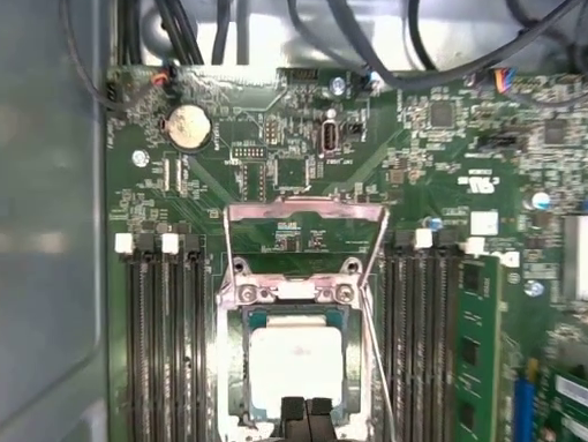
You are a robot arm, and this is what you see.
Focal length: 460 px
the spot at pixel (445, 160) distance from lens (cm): 22.8
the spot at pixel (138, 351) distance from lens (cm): 21.4
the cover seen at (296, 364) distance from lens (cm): 21.4
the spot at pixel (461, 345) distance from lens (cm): 21.5
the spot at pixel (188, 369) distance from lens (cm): 21.7
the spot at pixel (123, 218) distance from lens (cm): 21.7
